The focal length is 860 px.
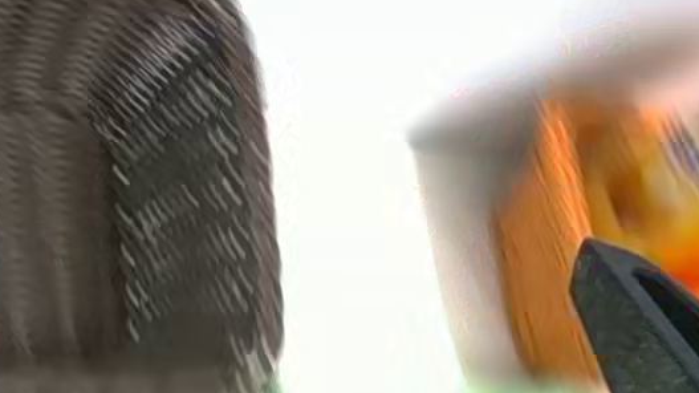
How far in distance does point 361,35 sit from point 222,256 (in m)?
0.167

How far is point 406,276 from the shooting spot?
0.527 meters

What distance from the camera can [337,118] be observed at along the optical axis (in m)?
0.543

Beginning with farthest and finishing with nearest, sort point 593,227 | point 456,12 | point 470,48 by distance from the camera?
1. point 593,227
2. point 470,48
3. point 456,12

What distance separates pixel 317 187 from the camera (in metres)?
0.517

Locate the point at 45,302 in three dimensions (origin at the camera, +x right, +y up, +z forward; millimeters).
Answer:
(-139, -48, 373)

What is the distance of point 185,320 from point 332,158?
19.8 cm

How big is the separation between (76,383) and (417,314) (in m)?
0.273

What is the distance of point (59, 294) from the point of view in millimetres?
378

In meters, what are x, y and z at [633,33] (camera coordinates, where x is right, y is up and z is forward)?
(0.151, 0.087, 0.507)

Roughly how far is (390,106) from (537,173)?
0.312ft

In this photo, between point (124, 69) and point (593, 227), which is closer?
point (124, 69)

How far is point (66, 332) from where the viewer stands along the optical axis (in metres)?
0.372

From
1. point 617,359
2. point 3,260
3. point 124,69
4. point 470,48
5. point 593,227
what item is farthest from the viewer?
point 593,227

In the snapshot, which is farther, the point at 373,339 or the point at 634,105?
the point at 634,105

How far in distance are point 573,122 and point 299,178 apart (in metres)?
0.166

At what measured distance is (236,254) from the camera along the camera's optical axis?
34.9 cm

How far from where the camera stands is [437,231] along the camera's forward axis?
0.558 metres

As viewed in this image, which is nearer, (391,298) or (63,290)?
(63,290)

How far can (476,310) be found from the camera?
1.803ft

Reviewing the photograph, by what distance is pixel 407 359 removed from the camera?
0.501 meters

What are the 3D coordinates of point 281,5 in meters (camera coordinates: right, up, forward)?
(-0.035, 0.092, 0.430)
